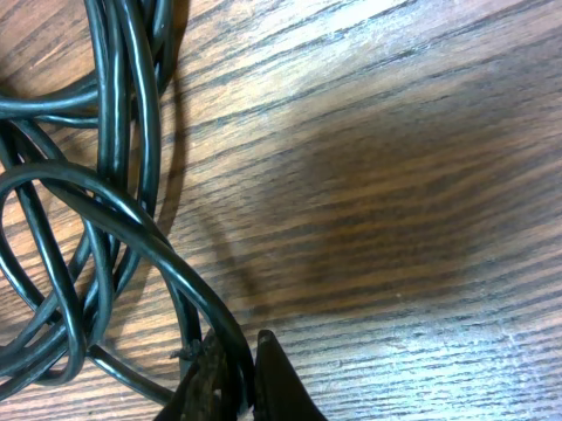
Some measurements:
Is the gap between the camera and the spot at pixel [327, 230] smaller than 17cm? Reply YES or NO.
YES.
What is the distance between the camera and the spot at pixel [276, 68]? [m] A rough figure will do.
0.09m.
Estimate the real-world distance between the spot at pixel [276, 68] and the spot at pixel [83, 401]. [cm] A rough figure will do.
14cm.
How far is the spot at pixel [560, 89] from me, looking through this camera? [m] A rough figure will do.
0.08m.
